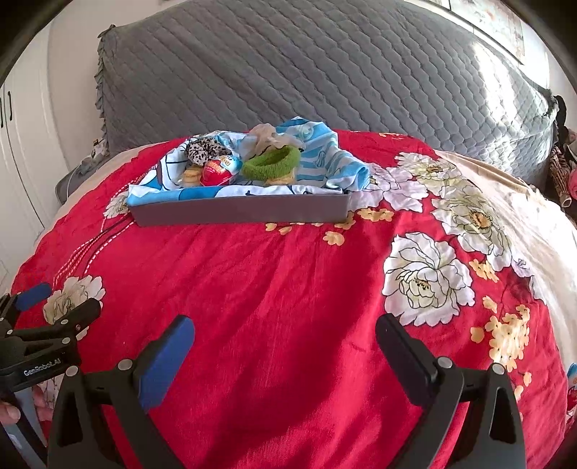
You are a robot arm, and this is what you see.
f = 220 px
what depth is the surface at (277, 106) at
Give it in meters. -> 0.545 m
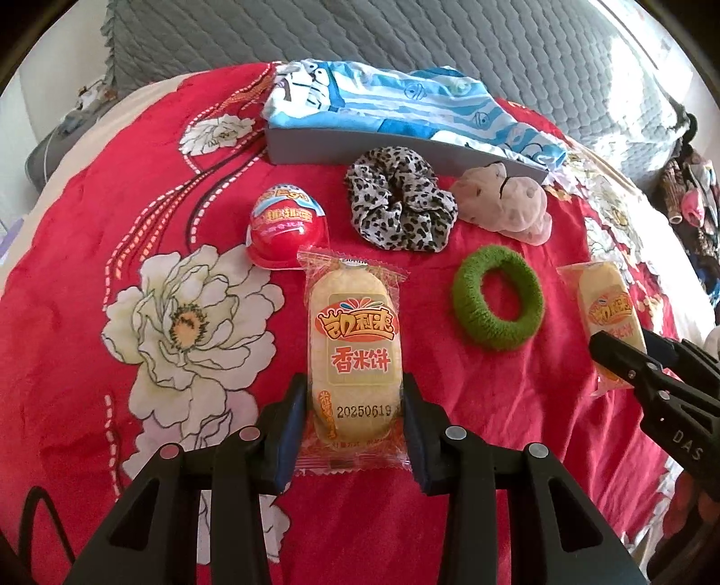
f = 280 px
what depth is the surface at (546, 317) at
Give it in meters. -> 0.173 m
